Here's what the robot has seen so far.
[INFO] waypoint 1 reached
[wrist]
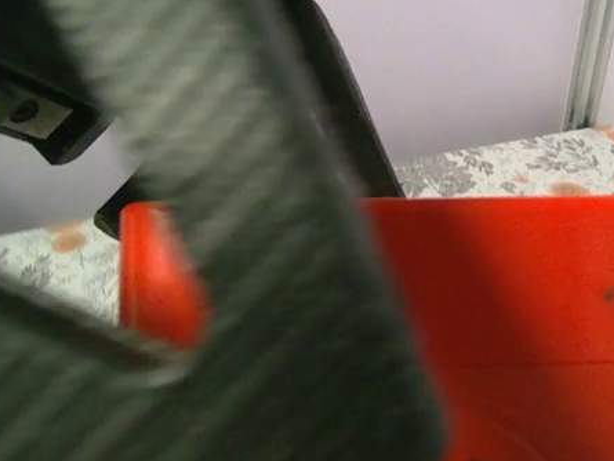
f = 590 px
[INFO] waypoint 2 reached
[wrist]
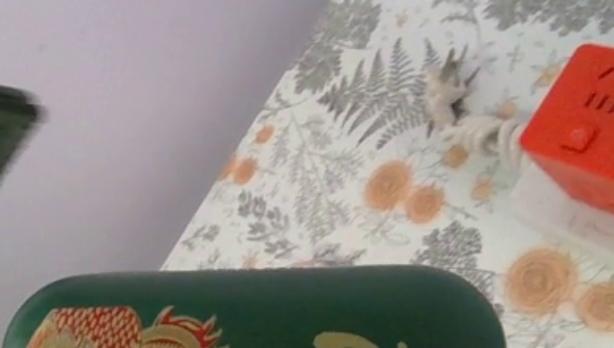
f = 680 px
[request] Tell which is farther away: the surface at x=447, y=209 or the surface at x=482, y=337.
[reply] The surface at x=447, y=209
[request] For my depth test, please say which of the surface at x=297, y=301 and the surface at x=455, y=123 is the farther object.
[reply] The surface at x=455, y=123
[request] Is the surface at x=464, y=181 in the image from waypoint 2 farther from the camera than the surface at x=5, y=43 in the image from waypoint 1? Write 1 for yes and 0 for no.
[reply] 1
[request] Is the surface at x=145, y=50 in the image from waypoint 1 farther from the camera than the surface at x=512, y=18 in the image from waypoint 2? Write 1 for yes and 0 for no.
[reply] 0
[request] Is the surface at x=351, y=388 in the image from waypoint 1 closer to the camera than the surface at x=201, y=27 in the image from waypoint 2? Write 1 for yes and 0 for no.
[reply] 1
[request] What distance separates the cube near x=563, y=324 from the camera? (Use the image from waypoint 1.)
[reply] 5.0 centimetres
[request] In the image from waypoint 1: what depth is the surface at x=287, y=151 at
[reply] 3.4 centimetres
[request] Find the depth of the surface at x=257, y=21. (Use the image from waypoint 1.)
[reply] 3.4 centimetres
